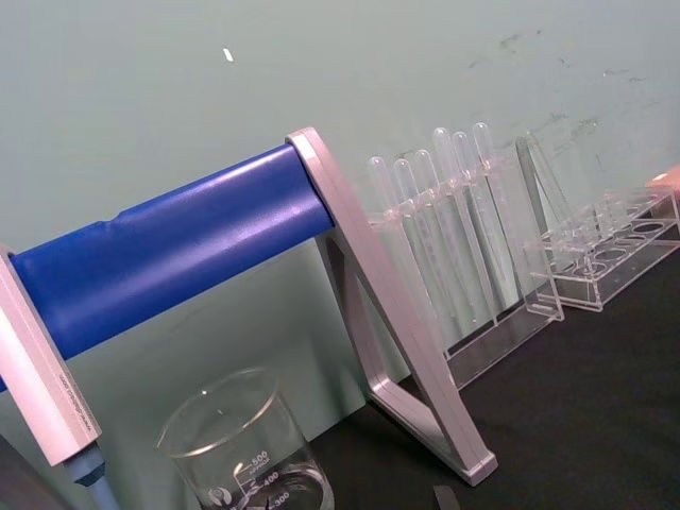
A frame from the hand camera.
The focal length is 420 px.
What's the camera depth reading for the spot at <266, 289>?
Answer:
Close to 40.3 cm.
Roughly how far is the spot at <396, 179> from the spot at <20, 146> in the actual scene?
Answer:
~33.9 cm
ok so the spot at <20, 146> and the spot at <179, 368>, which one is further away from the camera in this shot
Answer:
The spot at <179, 368> is farther.
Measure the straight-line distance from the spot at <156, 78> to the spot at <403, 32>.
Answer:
Approximately 25.8 cm.
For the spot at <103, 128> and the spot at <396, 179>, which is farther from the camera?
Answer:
The farther one is the spot at <396, 179>.
